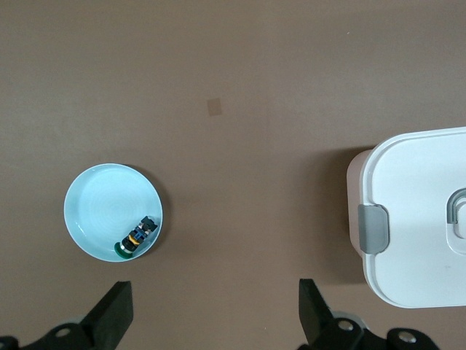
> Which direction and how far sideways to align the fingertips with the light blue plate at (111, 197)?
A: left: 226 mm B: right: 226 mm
A
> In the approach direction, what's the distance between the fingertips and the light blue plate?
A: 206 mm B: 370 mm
B
